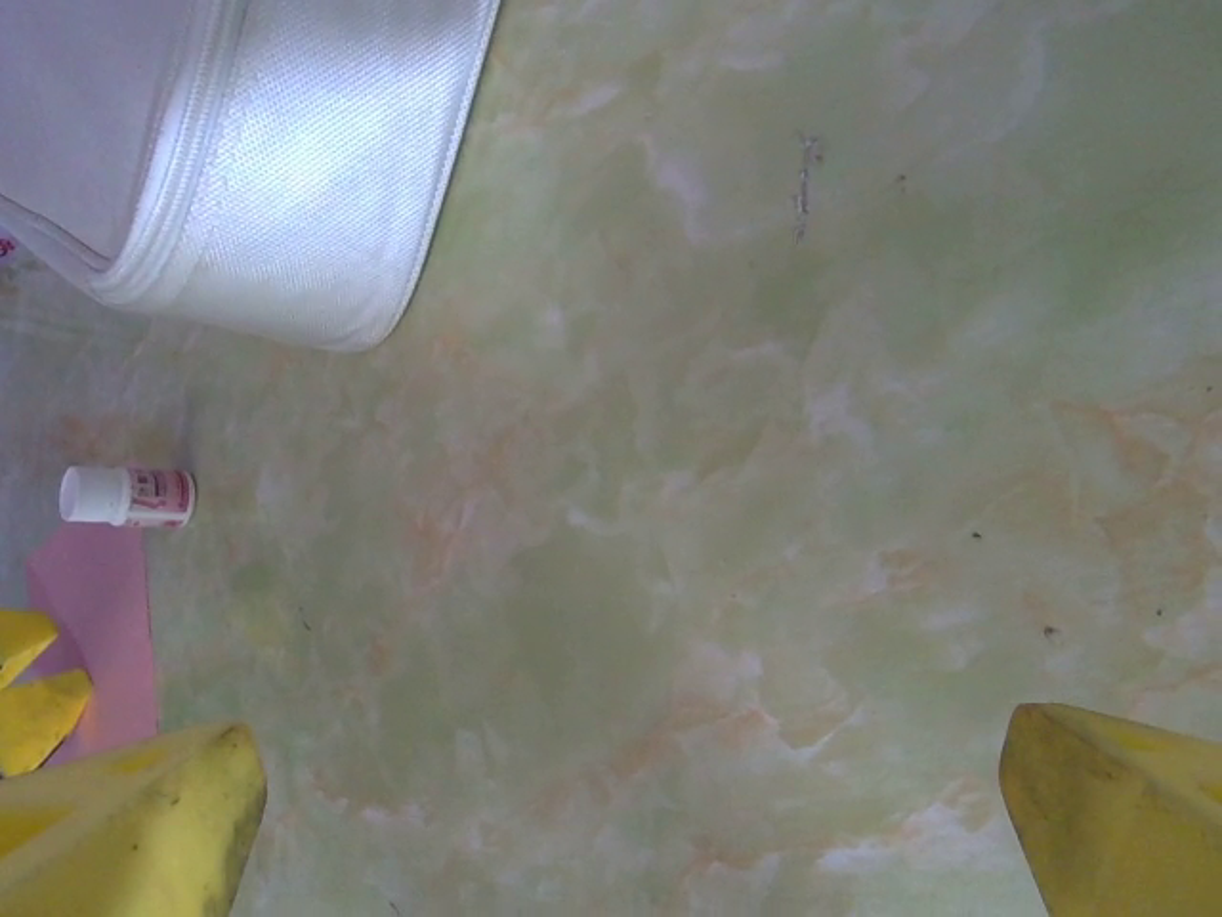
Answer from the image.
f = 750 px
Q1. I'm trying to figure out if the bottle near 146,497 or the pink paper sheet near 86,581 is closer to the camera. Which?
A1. The bottle

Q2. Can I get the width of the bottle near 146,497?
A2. 2.7 cm

